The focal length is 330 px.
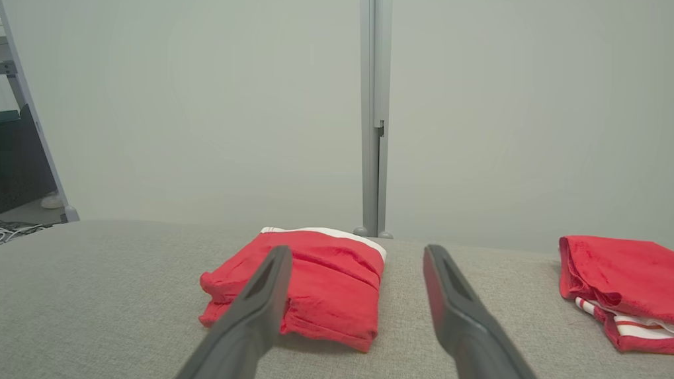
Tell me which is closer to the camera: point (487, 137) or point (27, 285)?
point (27, 285)

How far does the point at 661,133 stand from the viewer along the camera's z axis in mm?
577

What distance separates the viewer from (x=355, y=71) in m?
0.72

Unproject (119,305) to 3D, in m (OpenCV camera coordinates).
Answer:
(-0.218, 0.116, 0.320)

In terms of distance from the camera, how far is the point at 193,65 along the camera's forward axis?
2.685ft

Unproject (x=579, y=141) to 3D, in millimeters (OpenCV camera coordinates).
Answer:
(474, -94, 623)

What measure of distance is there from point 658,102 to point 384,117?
1.661 feet

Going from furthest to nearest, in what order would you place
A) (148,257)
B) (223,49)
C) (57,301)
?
(223,49) → (148,257) → (57,301)

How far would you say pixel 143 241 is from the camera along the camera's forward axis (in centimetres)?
48.0

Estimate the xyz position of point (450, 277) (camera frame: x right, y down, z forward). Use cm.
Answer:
(3.1, 2.4, 8.6)

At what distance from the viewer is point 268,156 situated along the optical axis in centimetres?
83.9

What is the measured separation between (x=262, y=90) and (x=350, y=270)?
609 mm

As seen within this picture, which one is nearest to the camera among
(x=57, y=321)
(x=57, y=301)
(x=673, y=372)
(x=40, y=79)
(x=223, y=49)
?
(x=673, y=372)

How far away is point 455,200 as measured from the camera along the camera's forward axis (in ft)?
2.38

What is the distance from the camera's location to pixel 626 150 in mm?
603

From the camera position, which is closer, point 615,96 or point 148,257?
point 148,257

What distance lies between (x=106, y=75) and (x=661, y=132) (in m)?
1.26

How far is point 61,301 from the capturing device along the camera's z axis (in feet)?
1.09

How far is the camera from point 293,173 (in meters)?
0.83

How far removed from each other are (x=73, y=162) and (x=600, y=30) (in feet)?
4.43

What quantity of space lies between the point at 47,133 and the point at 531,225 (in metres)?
1.35

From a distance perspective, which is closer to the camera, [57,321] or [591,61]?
[57,321]

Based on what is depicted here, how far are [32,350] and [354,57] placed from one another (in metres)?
0.68
